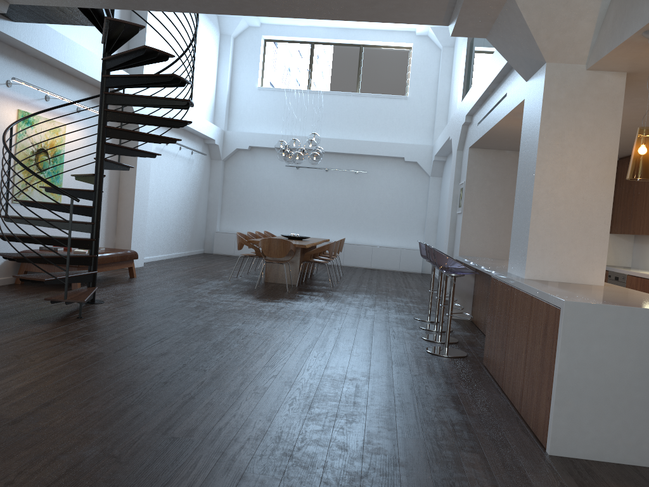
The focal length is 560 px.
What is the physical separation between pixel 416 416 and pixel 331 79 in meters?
13.2

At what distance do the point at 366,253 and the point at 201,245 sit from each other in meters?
4.43

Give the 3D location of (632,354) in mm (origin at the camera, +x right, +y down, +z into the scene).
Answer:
(1664, 601, 3039)

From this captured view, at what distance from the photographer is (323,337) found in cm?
567

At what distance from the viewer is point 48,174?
7.96 metres

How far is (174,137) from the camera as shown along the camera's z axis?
12.5 metres

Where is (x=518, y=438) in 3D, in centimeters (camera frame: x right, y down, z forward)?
(114, 115, 331)

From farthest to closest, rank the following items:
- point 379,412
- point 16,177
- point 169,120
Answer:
point 16,177
point 169,120
point 379,412

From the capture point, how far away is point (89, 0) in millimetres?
5112

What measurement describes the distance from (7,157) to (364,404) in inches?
230

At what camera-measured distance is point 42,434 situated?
2804 millimetres

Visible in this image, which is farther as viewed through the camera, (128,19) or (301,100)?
(301,100)

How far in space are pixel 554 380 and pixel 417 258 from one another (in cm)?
1158

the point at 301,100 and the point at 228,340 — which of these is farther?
the point at 301,100

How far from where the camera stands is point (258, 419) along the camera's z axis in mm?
3264

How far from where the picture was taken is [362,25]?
1472 cm

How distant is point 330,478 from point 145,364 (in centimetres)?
209

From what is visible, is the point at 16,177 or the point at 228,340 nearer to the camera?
the point at 228,340

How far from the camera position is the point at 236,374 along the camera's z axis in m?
4.13

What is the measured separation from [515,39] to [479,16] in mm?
345

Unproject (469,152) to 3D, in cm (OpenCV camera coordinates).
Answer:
(227, -143, 882)

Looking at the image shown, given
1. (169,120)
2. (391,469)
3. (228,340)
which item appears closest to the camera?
(391,469)

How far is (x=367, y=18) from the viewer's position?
195 inches
